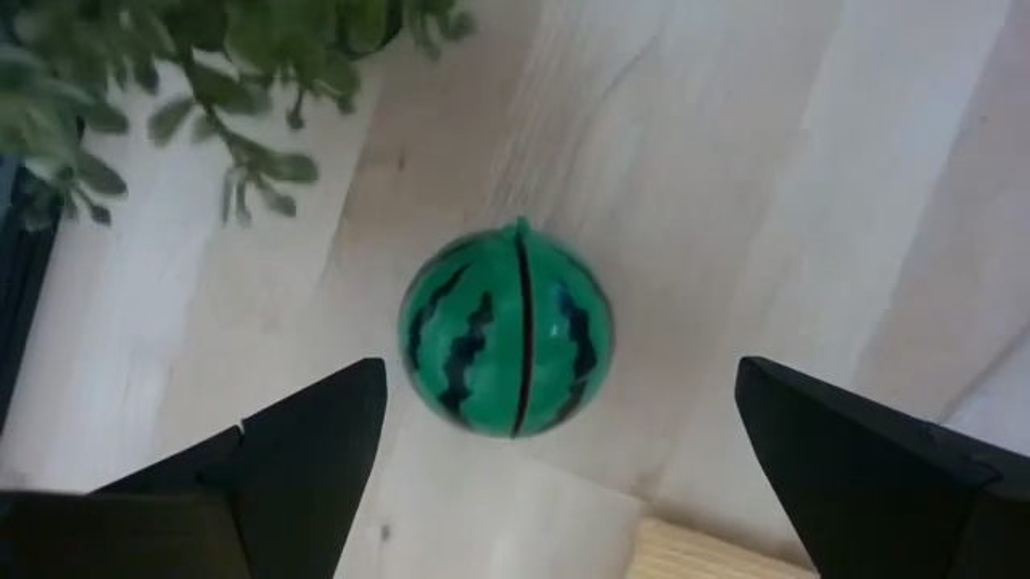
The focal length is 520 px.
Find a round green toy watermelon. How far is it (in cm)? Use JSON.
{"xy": [506, 312], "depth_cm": 12.9}
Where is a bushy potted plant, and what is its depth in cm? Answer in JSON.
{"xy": [298, 55], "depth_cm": 8.3}
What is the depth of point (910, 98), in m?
0.169
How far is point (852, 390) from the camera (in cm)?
17.5
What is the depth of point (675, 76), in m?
0.178
